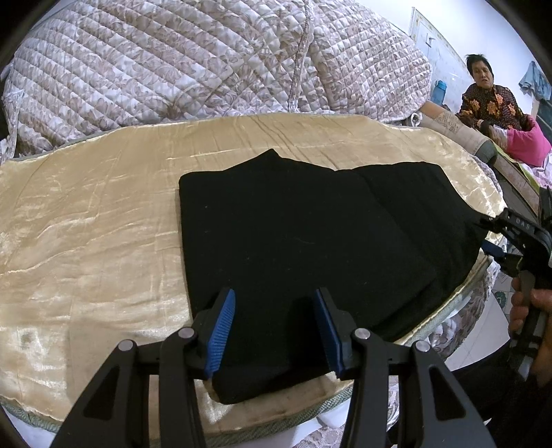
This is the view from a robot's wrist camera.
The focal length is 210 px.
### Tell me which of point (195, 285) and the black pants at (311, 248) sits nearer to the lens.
point (195, 285)

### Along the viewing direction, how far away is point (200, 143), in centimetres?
~28.7 centimetres

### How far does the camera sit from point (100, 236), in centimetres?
~14.6 centimetres

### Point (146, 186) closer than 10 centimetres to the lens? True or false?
false

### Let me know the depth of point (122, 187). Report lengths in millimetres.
~194 millimetres

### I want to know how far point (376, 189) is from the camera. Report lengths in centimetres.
~22.5 centimetres

